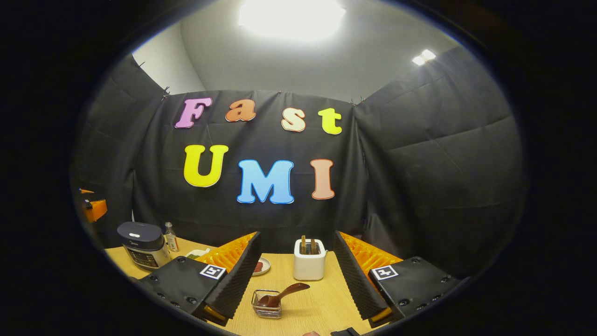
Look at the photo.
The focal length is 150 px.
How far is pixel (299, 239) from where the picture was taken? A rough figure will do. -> 96 centimeters
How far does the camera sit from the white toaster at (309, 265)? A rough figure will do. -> 47 centimeters
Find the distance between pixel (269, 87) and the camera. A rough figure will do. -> 256 centimeters
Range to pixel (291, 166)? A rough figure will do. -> 106 centimeters
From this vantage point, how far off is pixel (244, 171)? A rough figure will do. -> 97 centimeters
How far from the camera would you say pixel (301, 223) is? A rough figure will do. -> 99 centimeters
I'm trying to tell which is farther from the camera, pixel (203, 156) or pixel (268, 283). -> pixel (203, 156)
